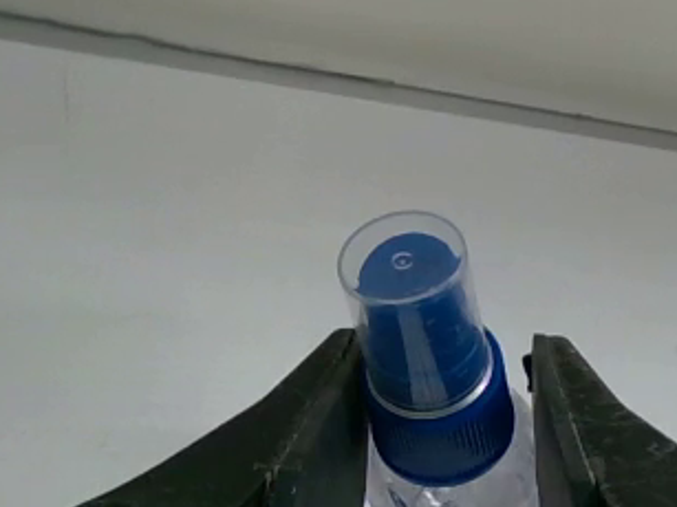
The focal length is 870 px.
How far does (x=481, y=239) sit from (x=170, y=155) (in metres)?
0.15

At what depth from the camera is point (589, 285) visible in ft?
1.44

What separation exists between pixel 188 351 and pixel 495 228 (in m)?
0.17

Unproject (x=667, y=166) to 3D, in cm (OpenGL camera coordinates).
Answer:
(20.4, 5.5, -51.3)

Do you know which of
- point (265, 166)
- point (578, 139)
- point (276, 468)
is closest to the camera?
point (276, 468)

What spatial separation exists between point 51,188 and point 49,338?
7.2 cm

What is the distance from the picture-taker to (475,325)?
0.12 meters

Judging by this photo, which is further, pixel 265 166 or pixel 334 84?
pixel 334 84

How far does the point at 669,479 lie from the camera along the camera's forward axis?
0.249ft

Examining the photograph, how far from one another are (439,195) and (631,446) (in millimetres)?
364

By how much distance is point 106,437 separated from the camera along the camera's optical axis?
33.3 cm

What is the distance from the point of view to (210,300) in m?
0.38

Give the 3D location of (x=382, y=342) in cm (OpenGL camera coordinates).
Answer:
(0.6, -1.1, -11.1)

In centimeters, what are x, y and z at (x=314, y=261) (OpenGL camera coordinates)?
(-1.0, -0.4, -40.2)

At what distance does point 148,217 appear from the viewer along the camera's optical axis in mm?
393

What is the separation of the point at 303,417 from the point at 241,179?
12.75 inches

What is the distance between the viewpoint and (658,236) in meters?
0.47

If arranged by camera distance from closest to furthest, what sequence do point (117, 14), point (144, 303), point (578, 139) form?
point (144, 303)
point (117, 14)
point (578, 139)

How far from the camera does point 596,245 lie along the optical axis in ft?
1.50

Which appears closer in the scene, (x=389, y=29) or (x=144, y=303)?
(x=144, y=303)

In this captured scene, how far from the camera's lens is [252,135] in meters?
0.43

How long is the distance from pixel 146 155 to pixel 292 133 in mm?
72

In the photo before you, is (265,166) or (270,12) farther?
(270,12)
